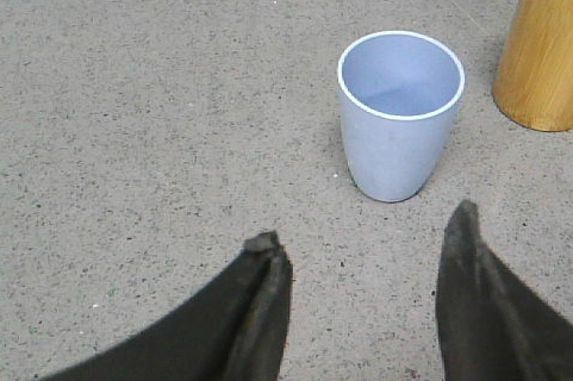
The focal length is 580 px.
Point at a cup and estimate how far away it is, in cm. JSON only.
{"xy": [399, 79], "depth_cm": 40.6}
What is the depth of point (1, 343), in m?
0.344
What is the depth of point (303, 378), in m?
0.340
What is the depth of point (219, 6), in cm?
55.9
